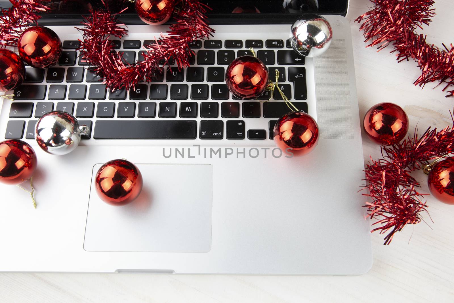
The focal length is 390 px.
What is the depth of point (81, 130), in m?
0.343
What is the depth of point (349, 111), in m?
0.358
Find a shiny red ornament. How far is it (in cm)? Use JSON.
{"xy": [118, 182], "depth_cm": 31.6}
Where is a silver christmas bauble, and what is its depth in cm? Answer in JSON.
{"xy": [58, 132], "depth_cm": 32.6}
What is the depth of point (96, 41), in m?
0.363
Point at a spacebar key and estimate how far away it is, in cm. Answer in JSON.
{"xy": [145, 129], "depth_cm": 35.2}
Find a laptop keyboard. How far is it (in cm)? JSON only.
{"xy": [162, 96], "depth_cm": 36.1}
